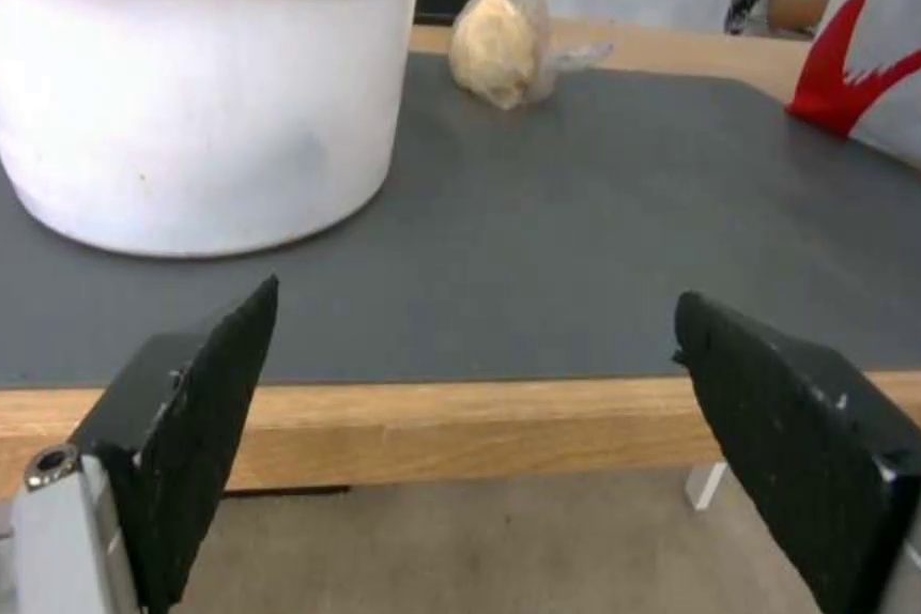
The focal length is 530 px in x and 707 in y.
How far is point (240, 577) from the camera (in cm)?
98.9
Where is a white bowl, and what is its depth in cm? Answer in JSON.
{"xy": [178, 83], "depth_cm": 18.2}
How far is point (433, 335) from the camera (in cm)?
20.9
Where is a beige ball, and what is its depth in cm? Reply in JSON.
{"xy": [500, 45], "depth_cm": 41.0}
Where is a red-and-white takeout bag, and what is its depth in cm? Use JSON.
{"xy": [875, 83], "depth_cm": 40.8}
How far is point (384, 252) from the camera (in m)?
0.247
